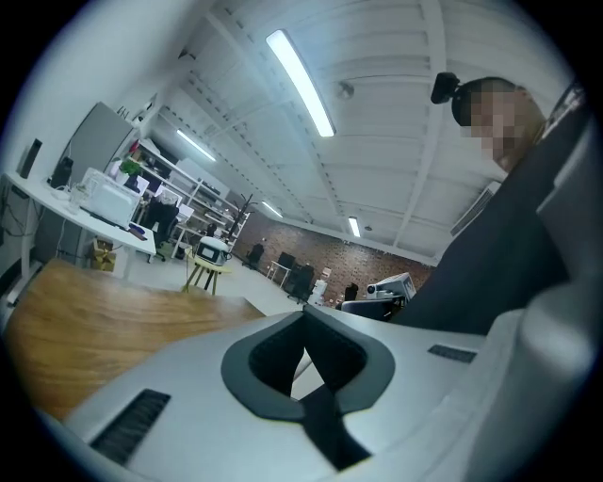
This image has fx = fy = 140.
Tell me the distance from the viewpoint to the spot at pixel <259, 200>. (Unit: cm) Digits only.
499.5

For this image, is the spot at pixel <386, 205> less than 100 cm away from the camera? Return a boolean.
False

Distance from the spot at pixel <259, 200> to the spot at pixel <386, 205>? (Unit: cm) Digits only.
413.1

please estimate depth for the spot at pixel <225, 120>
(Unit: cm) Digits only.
201.4

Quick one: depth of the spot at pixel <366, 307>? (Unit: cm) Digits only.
20.4

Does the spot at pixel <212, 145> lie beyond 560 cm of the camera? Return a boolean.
False

